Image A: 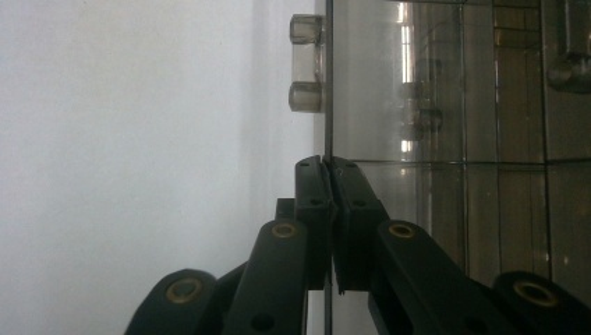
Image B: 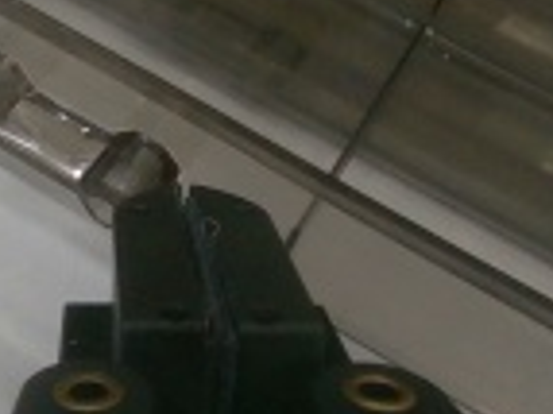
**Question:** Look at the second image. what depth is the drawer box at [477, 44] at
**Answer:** ~0.166 metres

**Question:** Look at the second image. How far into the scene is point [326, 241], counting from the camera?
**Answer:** ~0.097 metres

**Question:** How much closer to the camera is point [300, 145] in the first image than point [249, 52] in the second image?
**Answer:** 0.027 metres

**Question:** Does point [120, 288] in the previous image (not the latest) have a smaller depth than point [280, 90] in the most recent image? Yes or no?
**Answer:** yes

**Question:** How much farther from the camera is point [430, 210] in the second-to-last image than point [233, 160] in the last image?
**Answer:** 0.061 metres

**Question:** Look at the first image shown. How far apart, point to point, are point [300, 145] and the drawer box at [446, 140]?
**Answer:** ~0.074 metres

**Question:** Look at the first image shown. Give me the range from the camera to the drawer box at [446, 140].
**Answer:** ~0.152 metres

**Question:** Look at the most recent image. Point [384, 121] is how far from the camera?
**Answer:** ~0.184 metres

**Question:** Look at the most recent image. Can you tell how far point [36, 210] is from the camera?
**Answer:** ~0.163 metres

